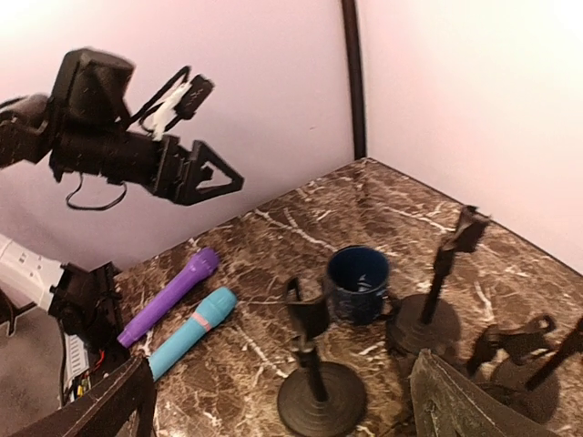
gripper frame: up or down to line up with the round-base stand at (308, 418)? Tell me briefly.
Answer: Move the gripper down.
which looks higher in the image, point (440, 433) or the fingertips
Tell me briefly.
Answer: The fingertips are higher in the image.
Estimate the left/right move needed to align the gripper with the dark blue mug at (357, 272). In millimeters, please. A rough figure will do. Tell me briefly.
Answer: Just about 111 millimeters right.
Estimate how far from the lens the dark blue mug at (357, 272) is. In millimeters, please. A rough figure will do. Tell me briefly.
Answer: 460 millimeters.
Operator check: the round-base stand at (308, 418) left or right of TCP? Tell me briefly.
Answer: The round-base stand at (308, 418)? right.
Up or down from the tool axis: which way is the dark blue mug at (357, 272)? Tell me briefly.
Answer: Shift down.
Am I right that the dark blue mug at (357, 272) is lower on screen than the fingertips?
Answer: No.
